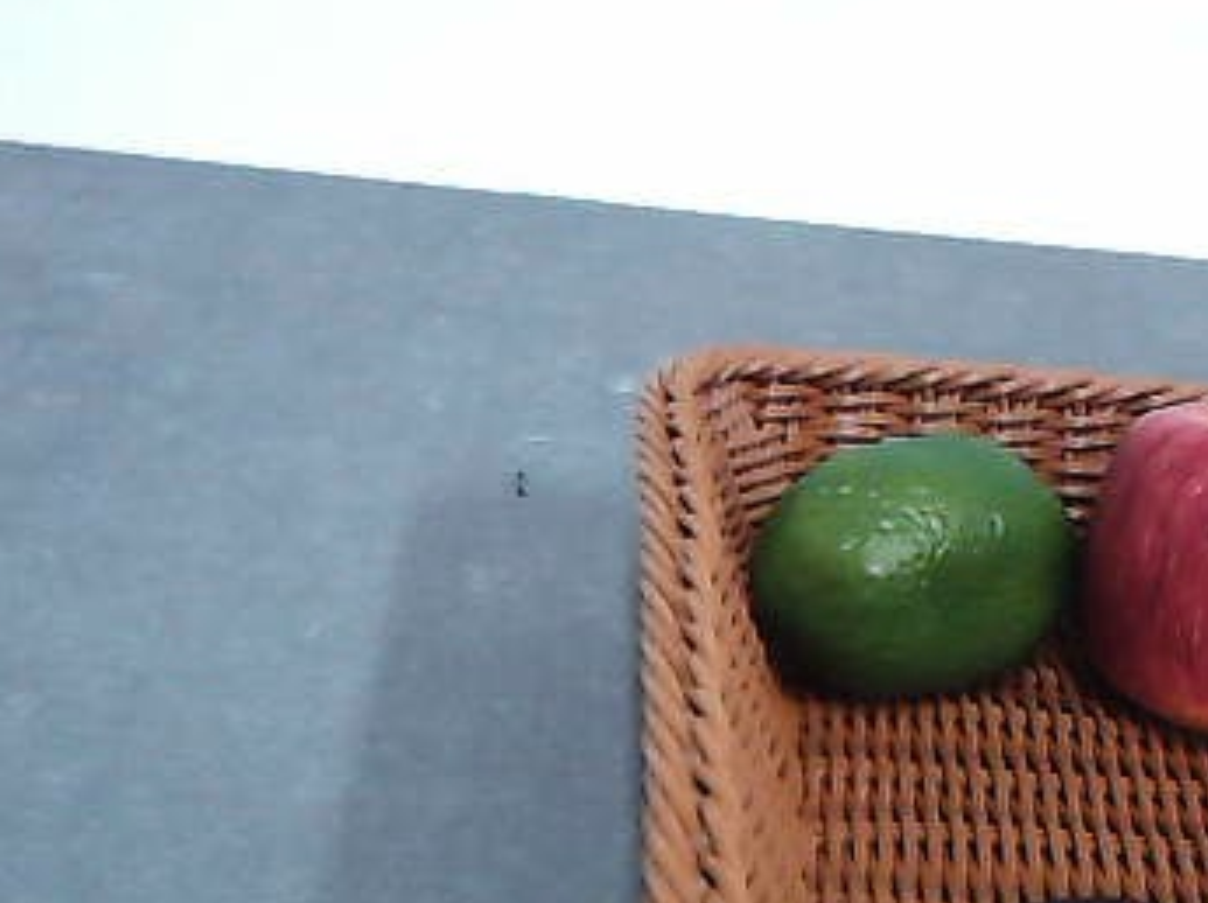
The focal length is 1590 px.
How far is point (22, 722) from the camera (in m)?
0.343
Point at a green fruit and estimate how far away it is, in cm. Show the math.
Pixel: (915, 554)
Edges: (756, 582), (1069, 547)
Size in the image = sqrt((1069 - 756)^2 + (582 - 547)^2) = 315 px
Actual size: about 7.1 cm
Distance from the camera = focal length * actual size / size in the image = 1590 * 7.1 / 315 = 35.8 cm
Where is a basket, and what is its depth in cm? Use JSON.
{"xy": [821, 831], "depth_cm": 32.3}
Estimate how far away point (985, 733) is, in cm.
36.0
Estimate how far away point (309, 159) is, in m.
0.694
